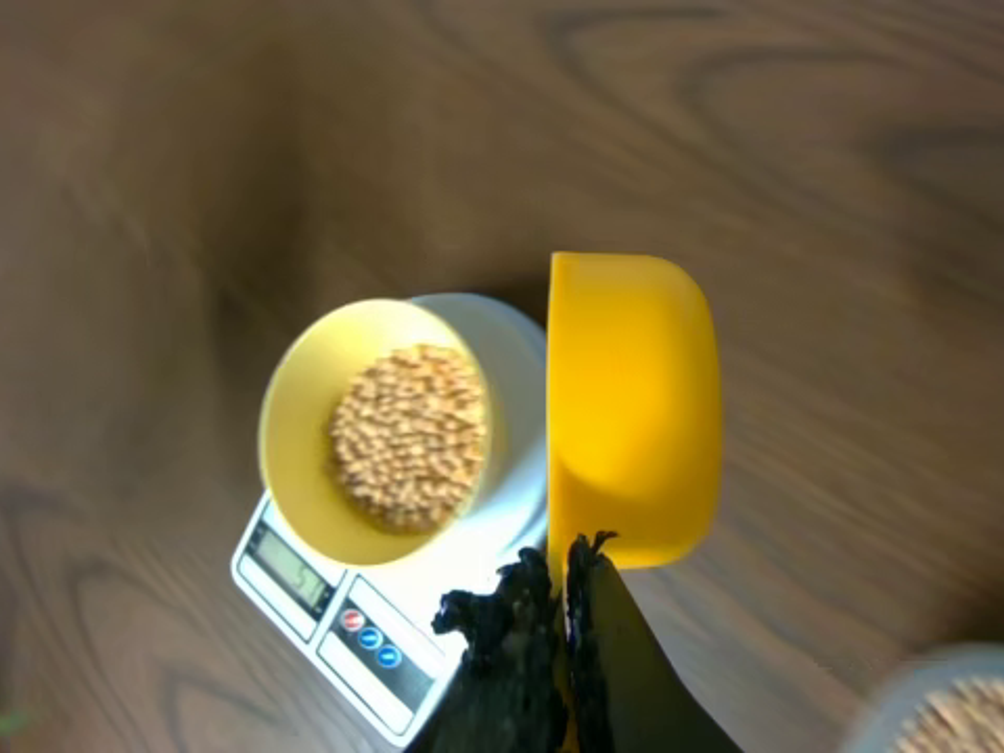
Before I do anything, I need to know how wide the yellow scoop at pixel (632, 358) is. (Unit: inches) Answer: 1.2 inches
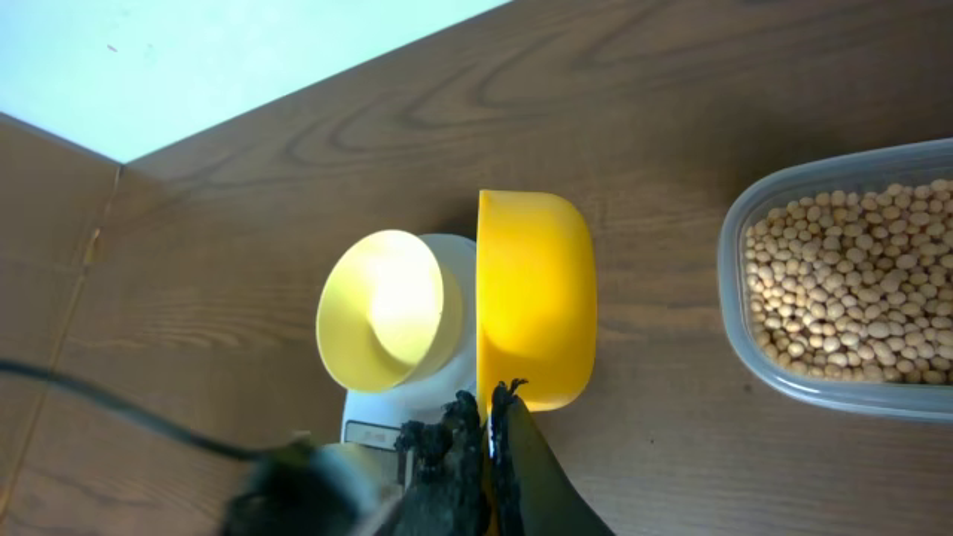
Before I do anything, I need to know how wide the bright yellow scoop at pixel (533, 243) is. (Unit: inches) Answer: 1.1 inches
